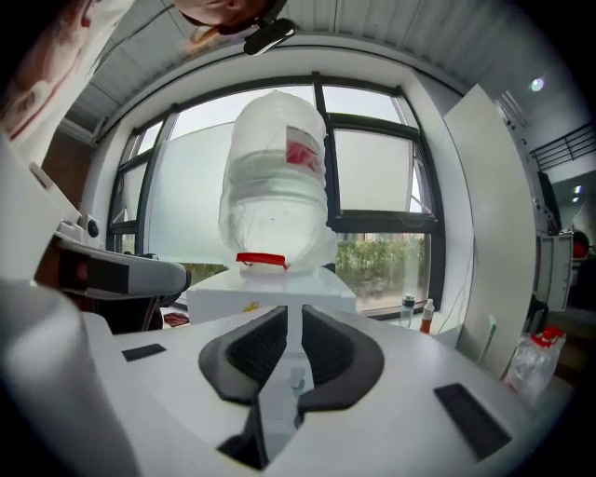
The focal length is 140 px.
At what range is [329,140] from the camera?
3.018 ft

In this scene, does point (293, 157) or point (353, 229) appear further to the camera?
point (353, 229)

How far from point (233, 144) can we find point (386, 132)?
130.8 centimetres

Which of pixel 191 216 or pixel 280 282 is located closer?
pixel 280 282

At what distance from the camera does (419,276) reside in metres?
0.957

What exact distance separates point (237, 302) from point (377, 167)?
125.7 centimetres

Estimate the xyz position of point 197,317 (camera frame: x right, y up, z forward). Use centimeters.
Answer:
(-18.4, -15.2, 20.4)

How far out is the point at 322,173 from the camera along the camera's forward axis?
345mm

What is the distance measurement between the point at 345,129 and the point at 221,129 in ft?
3.672

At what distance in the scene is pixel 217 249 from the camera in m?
0.971

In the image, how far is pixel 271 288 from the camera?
8.88 inches

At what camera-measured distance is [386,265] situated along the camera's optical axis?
968mm

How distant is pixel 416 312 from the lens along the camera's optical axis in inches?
31.67

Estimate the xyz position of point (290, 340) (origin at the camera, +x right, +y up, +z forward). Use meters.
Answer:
(-0.013, -0.174, 0.199)

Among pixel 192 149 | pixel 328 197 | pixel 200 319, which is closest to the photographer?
pixel 200 319

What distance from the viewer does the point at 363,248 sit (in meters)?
0.969

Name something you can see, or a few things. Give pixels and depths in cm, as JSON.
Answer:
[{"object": "big bottle", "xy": [277, 177], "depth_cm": 26.4}]

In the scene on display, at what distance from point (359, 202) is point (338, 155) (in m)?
0.409
